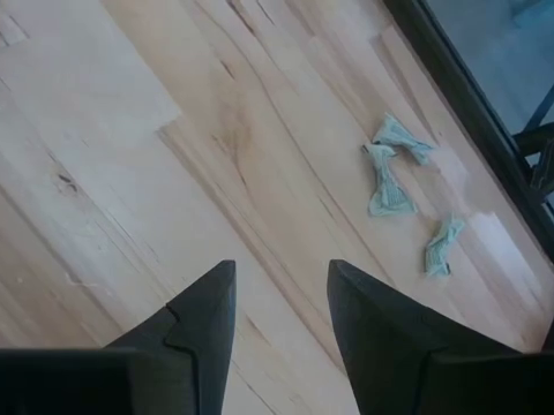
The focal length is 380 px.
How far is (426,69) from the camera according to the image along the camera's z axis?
0.34 meters

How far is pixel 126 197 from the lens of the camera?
7.17 inches

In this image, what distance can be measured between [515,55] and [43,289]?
2884mm

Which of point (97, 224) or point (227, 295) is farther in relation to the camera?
point (97, 224)

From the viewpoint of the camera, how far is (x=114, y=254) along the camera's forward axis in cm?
17.3

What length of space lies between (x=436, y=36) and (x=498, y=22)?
8.504 ft

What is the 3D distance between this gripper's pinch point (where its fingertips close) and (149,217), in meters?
0.10

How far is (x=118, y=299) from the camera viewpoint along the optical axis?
0.17 m

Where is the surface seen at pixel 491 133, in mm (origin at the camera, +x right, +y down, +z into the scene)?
(189, -66, 346)

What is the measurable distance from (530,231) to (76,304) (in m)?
0.39

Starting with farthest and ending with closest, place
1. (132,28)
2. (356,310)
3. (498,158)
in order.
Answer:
(498,158)
(132,28)
(356,310)

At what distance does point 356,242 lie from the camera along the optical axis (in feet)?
0.83

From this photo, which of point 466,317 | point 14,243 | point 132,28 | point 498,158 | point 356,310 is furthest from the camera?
point 498,158

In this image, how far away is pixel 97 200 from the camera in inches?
6.88

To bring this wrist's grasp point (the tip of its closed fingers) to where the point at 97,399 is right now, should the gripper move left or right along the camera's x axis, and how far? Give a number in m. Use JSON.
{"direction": "left", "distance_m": 0.019}

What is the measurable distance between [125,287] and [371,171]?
186mm

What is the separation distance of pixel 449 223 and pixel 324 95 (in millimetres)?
138

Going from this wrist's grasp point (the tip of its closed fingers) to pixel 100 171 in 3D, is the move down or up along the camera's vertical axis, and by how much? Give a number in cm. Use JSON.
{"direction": "up", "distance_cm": 3.7}

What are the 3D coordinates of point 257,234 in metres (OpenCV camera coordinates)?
(-0.012, 0.016, 0.216)

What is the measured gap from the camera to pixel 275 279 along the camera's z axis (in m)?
0.22

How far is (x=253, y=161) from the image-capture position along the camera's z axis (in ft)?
0.74

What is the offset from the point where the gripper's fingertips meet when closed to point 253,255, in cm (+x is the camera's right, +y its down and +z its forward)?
(-1.6, 0.8, 10.2)

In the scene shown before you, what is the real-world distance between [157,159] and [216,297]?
0.14m

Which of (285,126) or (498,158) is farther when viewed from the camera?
(498,158)

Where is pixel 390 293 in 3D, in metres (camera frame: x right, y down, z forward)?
(0.025, 0.019, 0.084)

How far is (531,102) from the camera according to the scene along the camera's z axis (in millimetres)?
2336

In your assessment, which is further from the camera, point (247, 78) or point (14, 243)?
point (247, 78)
